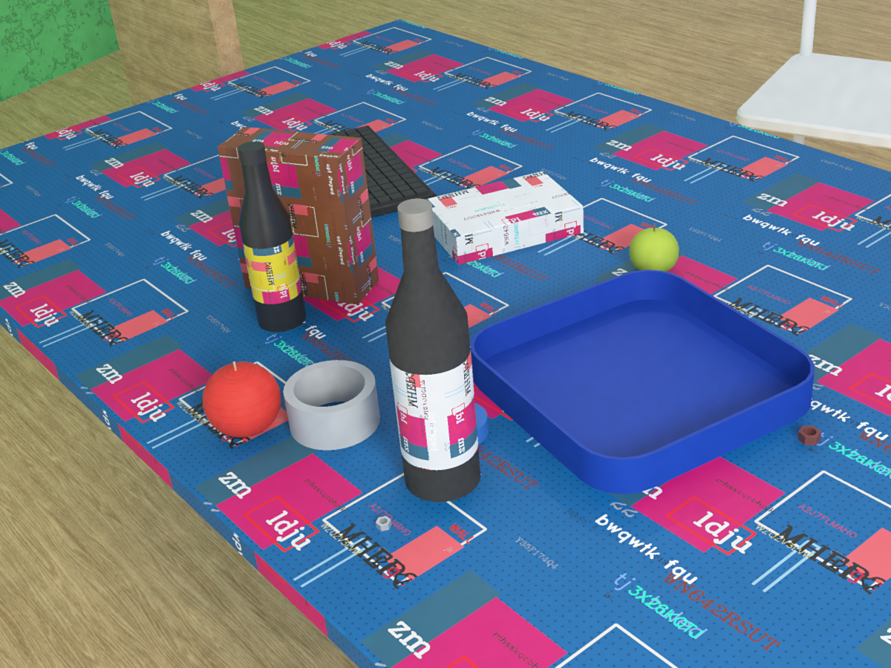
Quick one: depth of the spot at pixel (150,21)? Reply in plain English.
Relative to the camera, the spot at pixel (150,21) sits at a depth of 3.27m.
Which one is farther, camera-wise: the nut at (809,435) or the bottle at (269,246)? Reply in plain English.
Of the nut at (809,435) and the bottle at (269,246), the more distant from the viewpoint is the bottle.
Verify: the spot at pixel (517,393) has smaller depth from the camera than the spot at pixel (525,237).
yes
What's the as-the-crow-flies distance from the nut at (809,435) to the bottle at (269,246)? Reply in plain English.
The nut at (809,435) and the bottle at (269,246) are 0.64m apart.
how far is the spot at pixel (604,451) from the spot at pixel (517,393) in real life
Reply in plain English.
The estimated distance from the spot at pixel (604,451) to the spot at pixel (517,393) is 0.11m.
